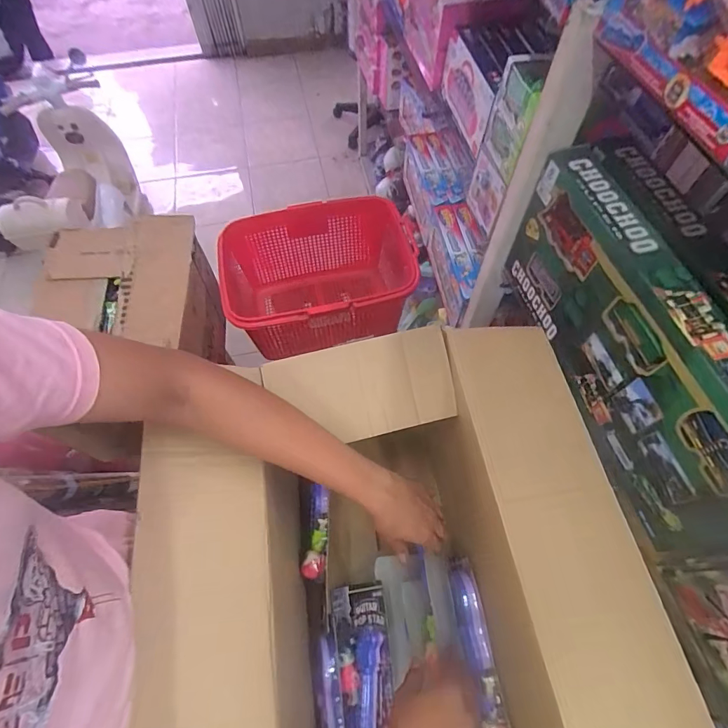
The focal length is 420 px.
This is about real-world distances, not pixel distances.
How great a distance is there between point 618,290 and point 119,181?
215.0 centimetres

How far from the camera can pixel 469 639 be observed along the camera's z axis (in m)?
0.621

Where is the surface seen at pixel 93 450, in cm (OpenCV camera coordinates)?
(-58.3, 18.7, 89.8)

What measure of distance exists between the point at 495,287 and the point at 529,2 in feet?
2.010

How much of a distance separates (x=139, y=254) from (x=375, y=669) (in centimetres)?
85.9

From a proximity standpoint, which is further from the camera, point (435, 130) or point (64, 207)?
point (64, 207)

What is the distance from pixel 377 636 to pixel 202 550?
1.062ft

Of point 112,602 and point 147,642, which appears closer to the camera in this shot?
point 112,602

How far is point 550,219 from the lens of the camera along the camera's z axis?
2.140ft

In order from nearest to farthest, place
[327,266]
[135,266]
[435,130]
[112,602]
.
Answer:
1. [112,602]
2. [135,266]
3. [327,266]
4. [435,130]

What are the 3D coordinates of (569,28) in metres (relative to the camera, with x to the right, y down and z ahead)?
(0.241, -0.394, 0.489)

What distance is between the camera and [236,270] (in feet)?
3.256

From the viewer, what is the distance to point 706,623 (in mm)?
500

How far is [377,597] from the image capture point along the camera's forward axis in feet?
2.114

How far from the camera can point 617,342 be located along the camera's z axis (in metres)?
0.582

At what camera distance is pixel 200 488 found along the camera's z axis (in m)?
0.468

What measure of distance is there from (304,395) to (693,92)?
0.529m

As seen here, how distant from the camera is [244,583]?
452 mm

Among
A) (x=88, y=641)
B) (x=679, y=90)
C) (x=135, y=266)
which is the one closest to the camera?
(x=88, y=641)

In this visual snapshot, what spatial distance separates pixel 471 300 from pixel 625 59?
538 mm

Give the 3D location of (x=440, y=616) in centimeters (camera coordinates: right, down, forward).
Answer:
(11.2, 36.7, 60.6)

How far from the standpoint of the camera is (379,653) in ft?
1.989

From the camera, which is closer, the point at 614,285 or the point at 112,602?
the point at 112,602
